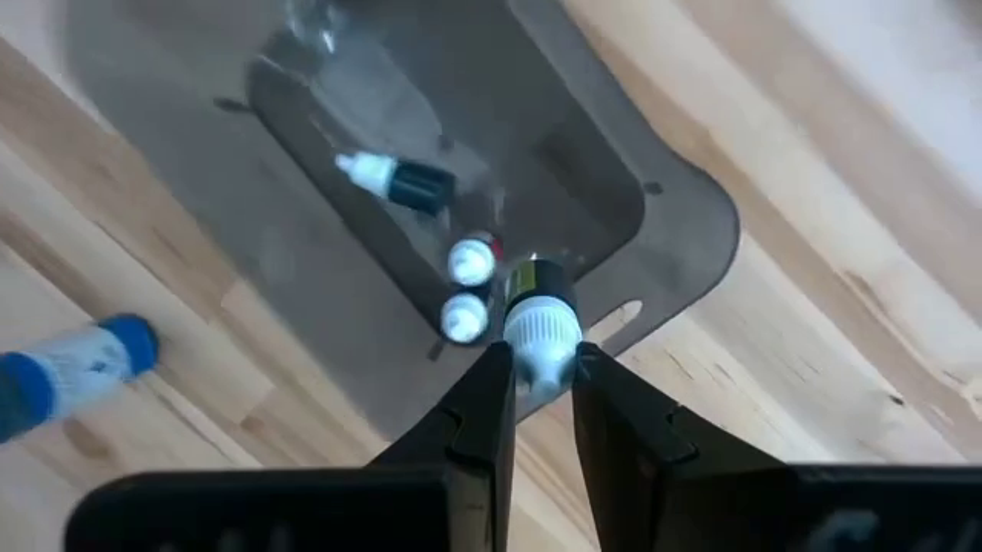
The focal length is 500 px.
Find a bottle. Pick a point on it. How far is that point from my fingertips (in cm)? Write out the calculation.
Where the fingertips would meet: pixel (547, 362), depth ≈ 10.9 cm
Bottle: pixel (59, 374), depth ≈ 21.0 cm
Ahead = object depth - fingertip depth = 21.0 - 10.9 = 10.1 cm
Right of the fingertips ≈ -19.8 cm
Down from the fingertips ≈ 2.3 cm
Total distance = √(ahead² + right² + down²) = √(10.1² + (-19.8)² + 2.3²) = 22.3 cm
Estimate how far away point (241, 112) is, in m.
0.233
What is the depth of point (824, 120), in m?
0.209
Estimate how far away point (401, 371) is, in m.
0.254
